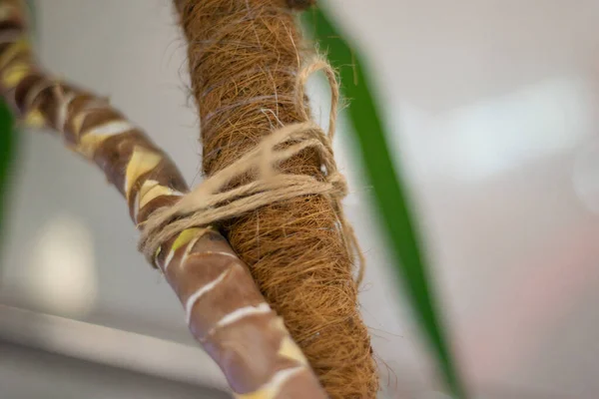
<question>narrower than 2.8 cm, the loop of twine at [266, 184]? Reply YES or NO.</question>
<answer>NO</answer>
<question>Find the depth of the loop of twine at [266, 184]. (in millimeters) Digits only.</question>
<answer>174</answer>
